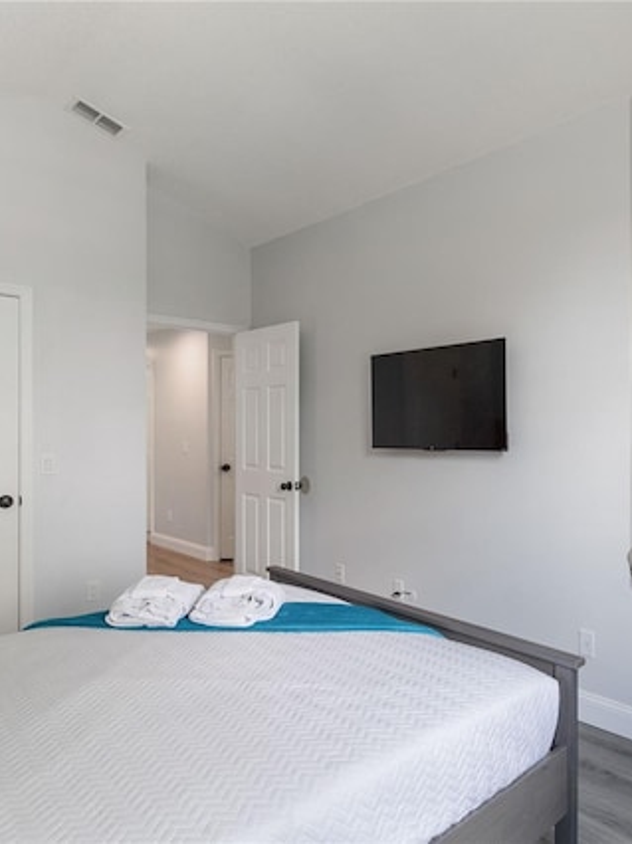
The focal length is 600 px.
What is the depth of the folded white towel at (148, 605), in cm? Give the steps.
Endpoints: (105, 622), (204, 588)
Physical size ~ 35.6 cm
Size in the image = sqrt((204 - 105)**2 + (622 - 588)**2) = 105 px
Distance = focal length * physical size / size in the image = 600 * 35.6 / 105 = 203.4 cm
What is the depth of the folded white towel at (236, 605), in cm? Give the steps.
Endpoints: (195, 602), (284, 601)
Physical size ~ 30.9 cm
Size in the image = sqrt((284 - 195)**2 + (602 - 601)**2) = 89 px
Distance = focal length * physical size / size in the image = 600 * 30.9 / 89 = 208.3 cm
